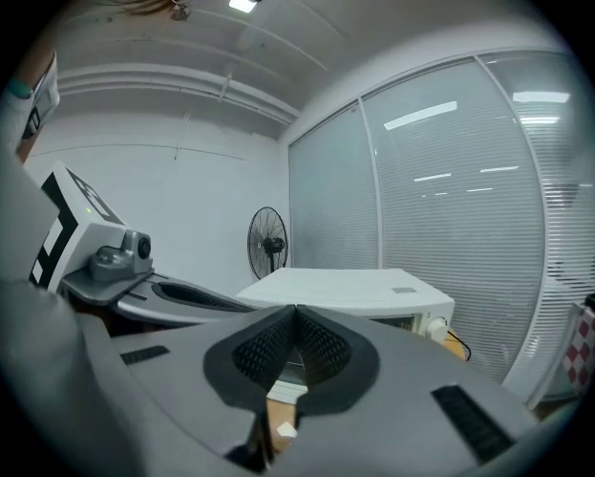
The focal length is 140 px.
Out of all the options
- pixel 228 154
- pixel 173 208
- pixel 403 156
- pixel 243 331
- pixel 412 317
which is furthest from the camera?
pixel 228 154

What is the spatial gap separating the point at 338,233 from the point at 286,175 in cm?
107.9

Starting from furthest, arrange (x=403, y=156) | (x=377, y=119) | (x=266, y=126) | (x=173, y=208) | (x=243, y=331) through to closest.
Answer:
1. (x=266, y=126)
2. (x=173, y=208)
3. (x=377, y=119)
4. (x=403, y=156)
5. (x=243, y=331)

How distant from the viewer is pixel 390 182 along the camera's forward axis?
85.0 cm

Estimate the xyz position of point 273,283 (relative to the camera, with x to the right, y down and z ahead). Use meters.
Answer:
(-0.059, 0.110, 0.343)

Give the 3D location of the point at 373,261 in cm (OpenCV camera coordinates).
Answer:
(56.2, 17.0, 98.3)

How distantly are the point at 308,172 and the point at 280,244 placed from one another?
830 millimetres

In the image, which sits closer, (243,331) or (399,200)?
(243,331)

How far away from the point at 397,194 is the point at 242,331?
3.545 ft

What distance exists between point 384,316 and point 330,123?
5.327 feet

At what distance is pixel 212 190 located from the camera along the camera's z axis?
4.726 feet

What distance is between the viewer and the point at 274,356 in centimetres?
7.3

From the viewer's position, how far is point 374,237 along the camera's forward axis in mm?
972

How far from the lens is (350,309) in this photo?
0.699ft

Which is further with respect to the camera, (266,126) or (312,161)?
(266,126)

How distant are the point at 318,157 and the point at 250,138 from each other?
1.067m

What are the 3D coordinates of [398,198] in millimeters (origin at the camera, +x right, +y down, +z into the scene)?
(667, -263, 817)

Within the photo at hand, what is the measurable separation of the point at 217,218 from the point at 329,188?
1226 millimetres

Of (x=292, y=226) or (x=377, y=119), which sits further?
(x=292, y=226)

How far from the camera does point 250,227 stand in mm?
1567

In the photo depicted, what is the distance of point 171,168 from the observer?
1149 millimetres

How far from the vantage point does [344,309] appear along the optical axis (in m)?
0.216

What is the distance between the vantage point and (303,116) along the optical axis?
1.489m
